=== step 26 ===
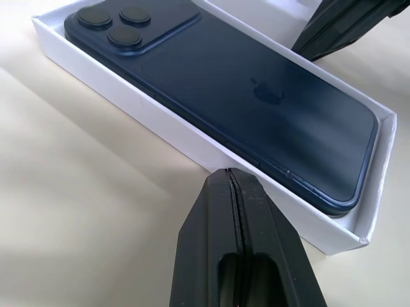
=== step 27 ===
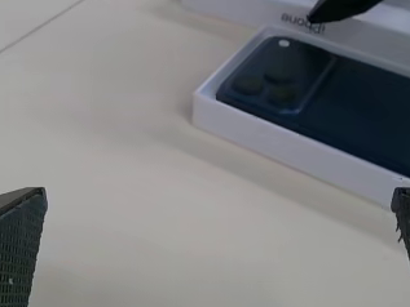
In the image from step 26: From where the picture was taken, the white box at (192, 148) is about 105 mm away.
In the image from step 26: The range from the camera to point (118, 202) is 98 mm.
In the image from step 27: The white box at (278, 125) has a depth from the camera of 245 mm.
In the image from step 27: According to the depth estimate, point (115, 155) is 240 mm from the camera.
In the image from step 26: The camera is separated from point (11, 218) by 87 mm.
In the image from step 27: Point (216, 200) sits 226 mm from the camera.
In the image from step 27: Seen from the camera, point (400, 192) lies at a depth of 101 mm.
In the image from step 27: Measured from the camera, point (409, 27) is 353 mm away.
